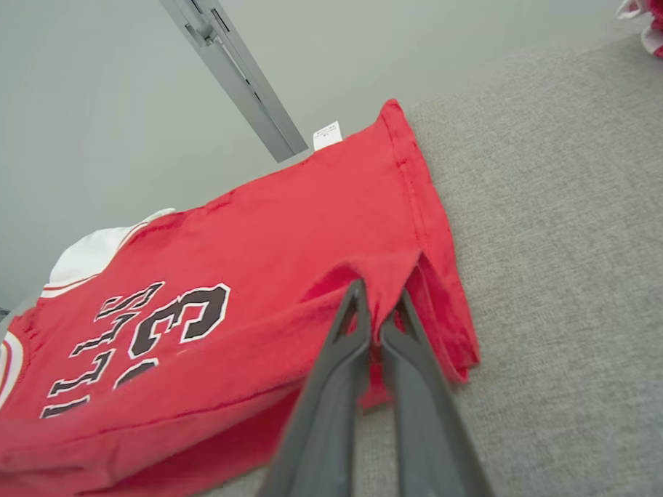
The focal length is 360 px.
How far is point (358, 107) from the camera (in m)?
0.629
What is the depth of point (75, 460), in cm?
15.1
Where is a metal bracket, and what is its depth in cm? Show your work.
Pixel: (232, 71)
Edge pixels: (220, 83), (254, 60)
Span in pixels = √((254 − 220)² + (83 − 60)²) = 41 px
Actual span ≈ 7.1 cm
Distance = focal length × actual span / span in pixels = 360 × 7.1 / 41 = 62.3 cm
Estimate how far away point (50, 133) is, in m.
0.654
